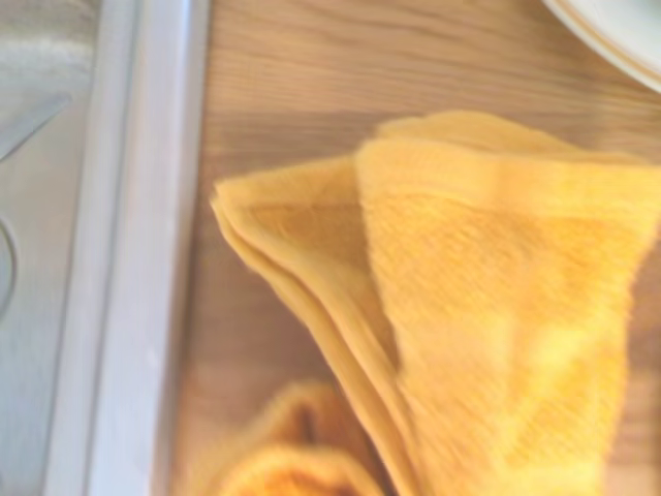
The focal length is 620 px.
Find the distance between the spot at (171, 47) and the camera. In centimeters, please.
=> I'd say 23.0 centimeters.
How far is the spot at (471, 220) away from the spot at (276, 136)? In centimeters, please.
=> Best guess: 9.6 centimeters.
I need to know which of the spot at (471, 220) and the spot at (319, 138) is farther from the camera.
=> I think the spot at (319, 138).
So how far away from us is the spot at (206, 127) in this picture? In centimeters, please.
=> That's 24.1 centimeters.
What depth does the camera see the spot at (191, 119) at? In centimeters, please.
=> Depth: 23.5 centimeters.
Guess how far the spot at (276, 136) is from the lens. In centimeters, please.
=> Looks like 24.0 centimeters.
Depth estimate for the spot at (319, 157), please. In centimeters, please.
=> Maybe 23.9 centimeters.
